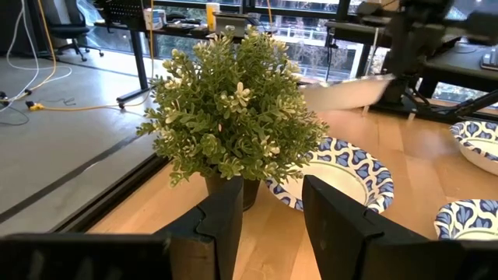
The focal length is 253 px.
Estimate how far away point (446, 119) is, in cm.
61.2
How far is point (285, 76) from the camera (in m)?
0.252
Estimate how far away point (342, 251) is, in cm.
7.0
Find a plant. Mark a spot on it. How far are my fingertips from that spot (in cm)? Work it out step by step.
Where the fingertips would meet: at (274, 186), depth ≈ 11.0 cm
Plant: at (230, 117), depth ≈ 23.2 cm
Ahead = object depth − fingertip depth = 23.2 − 11.0 = 12.2 cm
Right of the fingertips ≈ -3.0 cm
Down from the fingertips ≈ -4.2 cm
Distance = √(ahead² + right² + down²) = √(12.2² + (-3.0)² + (-4.2)²) = 13.2 cm
